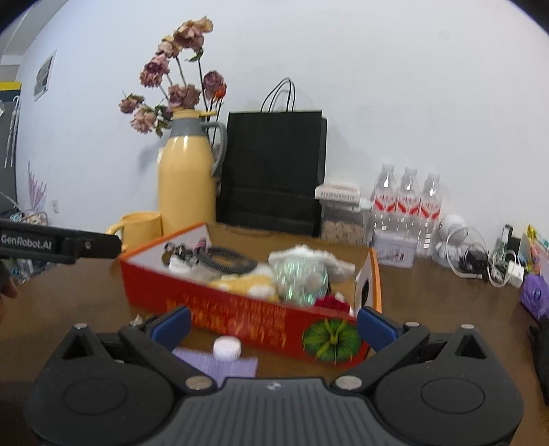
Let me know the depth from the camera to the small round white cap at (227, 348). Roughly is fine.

0.25 metres

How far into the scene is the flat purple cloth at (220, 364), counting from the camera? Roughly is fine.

0.23 metres

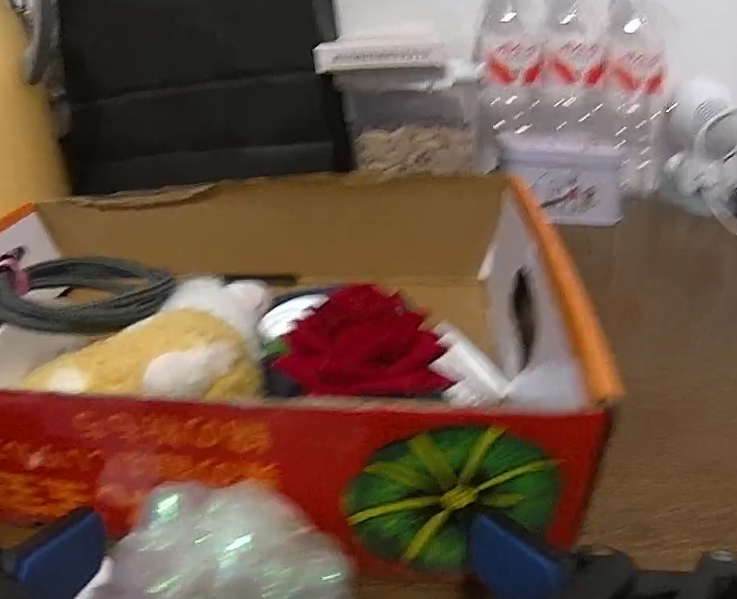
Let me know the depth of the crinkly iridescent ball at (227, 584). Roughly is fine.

0.12 metres

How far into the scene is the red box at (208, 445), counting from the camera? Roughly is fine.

0.15 metres

